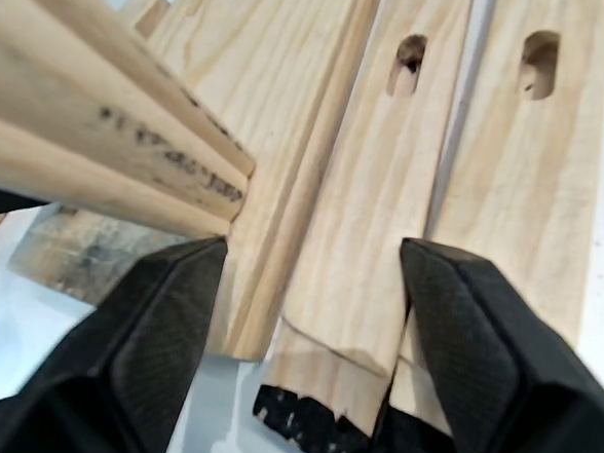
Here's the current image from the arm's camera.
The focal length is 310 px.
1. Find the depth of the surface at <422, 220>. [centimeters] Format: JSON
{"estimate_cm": 9.8}
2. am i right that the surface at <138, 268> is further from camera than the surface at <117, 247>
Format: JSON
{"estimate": false}
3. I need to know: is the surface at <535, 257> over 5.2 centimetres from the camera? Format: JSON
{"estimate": true}
